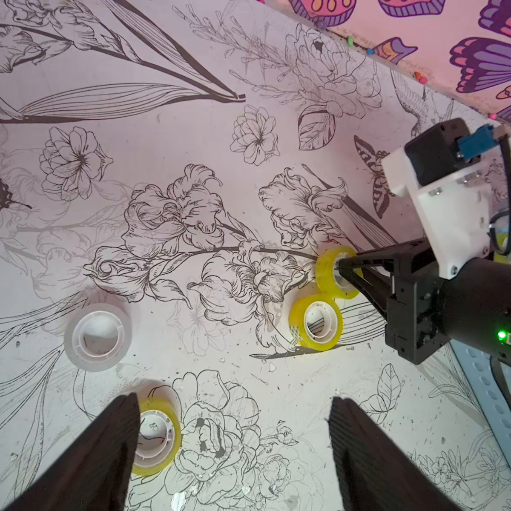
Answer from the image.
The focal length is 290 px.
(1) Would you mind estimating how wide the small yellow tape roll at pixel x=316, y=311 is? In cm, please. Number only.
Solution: 5.1
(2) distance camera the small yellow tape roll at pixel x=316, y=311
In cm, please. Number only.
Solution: 28.4
